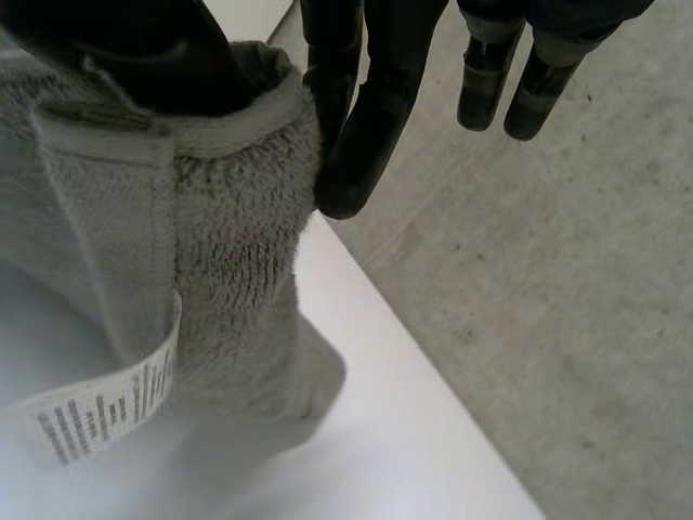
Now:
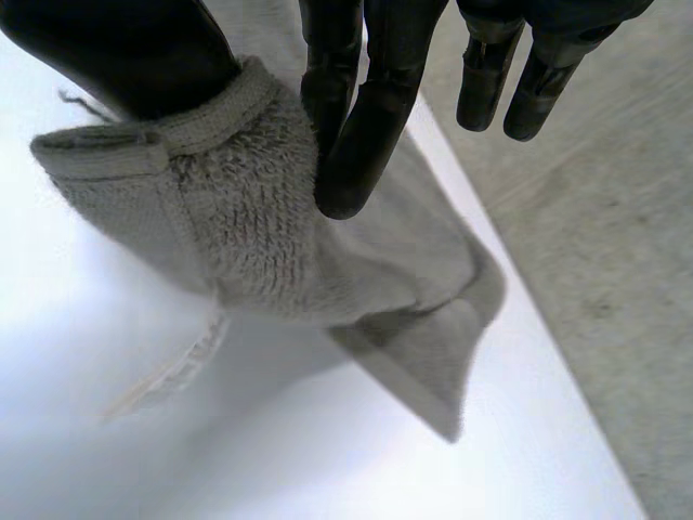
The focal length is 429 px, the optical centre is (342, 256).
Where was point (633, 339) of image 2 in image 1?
[495, 356]
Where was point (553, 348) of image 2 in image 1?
[438, 378]
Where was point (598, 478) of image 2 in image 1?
[489, 483]
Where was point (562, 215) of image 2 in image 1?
[422, 262]
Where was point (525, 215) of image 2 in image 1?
[394, 266]
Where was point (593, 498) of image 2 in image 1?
[486, 503]
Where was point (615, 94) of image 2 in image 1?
[440, 160]
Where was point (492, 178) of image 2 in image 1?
[362, 239]
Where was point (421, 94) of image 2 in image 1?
hidden
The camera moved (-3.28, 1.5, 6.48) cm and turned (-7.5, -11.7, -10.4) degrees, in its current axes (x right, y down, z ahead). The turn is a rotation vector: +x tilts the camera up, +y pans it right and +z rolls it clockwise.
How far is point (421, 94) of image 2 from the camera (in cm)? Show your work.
Match in image 1: hidden, so can't triangulate
Depth ~ 79.3 cm
